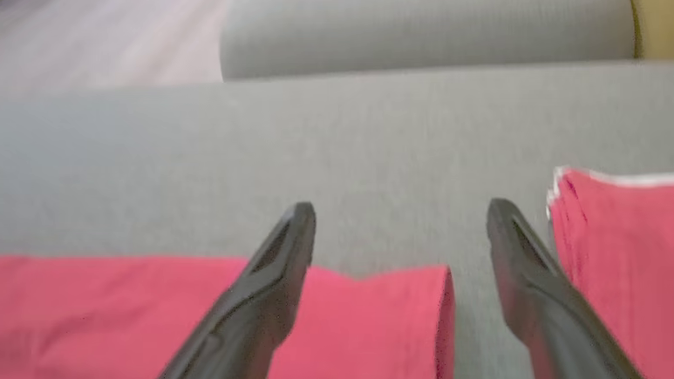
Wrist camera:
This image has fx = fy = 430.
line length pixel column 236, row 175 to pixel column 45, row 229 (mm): 150
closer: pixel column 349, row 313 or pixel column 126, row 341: pixel column 349, row 313
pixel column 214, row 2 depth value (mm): 1520
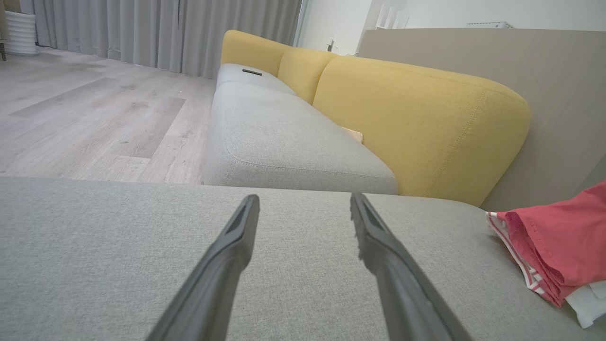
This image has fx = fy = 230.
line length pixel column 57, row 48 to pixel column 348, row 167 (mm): 3979
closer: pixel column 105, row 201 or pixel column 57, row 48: pixel column 105, row 201
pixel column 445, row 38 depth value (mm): 1053
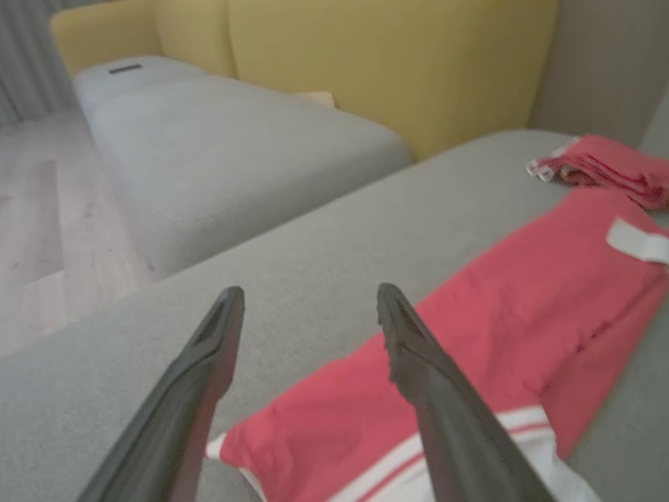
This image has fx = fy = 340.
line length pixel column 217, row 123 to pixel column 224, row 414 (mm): 730
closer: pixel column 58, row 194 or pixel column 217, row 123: pixel column 217, row 123
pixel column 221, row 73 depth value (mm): 1567
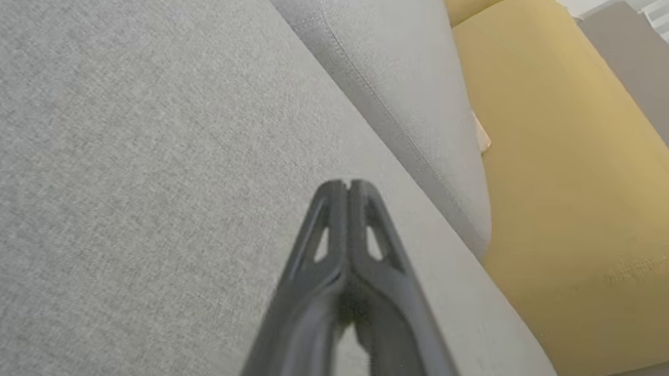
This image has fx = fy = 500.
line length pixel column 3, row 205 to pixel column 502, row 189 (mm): 982
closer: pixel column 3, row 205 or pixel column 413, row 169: pixel column 3, row 205
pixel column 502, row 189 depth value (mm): 1029
